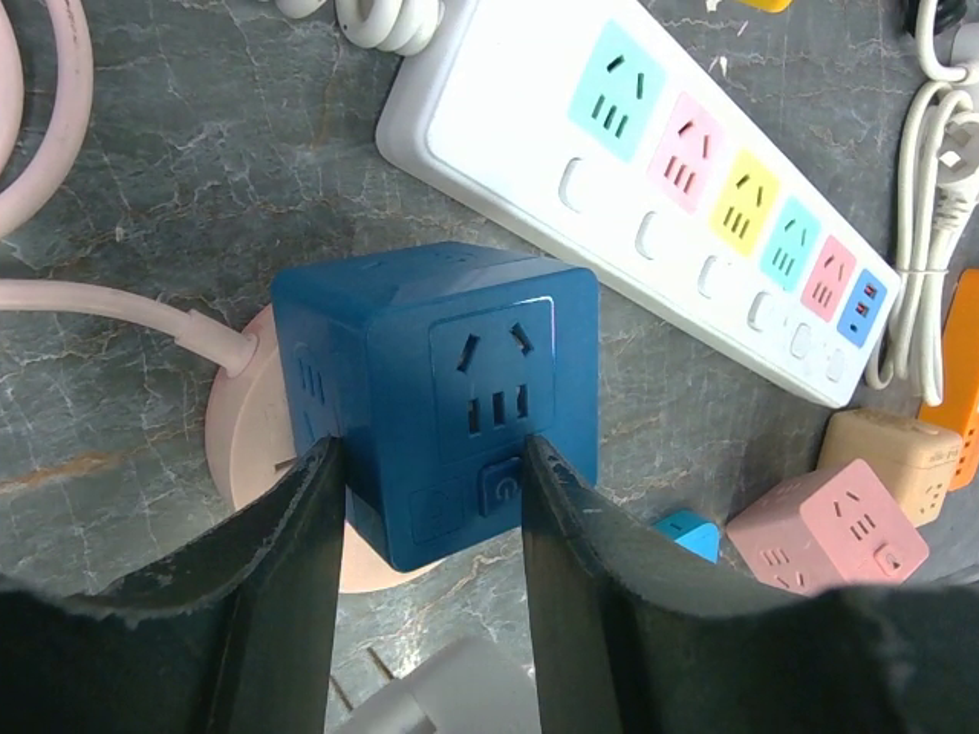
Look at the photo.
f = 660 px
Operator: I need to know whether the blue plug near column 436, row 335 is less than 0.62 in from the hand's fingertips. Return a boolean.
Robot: False
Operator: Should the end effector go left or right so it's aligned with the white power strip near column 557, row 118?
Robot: Right
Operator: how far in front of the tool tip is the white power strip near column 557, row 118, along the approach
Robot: 0.105 m
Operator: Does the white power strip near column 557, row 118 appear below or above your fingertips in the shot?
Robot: Above
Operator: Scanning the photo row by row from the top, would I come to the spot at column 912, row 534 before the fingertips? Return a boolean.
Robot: False
